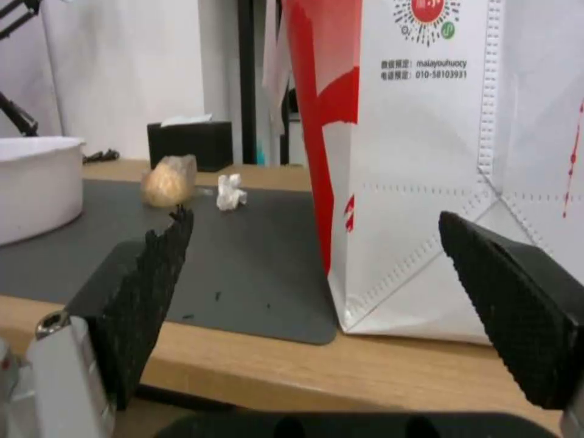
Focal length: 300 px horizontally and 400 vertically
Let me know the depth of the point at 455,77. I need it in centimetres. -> The camera is 21 centimetres from the point at 455,77.
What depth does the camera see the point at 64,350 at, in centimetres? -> About 6 centimetres from the camera.
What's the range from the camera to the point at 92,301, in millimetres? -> Depth: 75 millimetres.
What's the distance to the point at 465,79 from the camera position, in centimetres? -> About 21 centimetres.
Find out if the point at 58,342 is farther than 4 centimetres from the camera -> yes
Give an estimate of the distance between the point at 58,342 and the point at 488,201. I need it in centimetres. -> 24 centimetres or so.
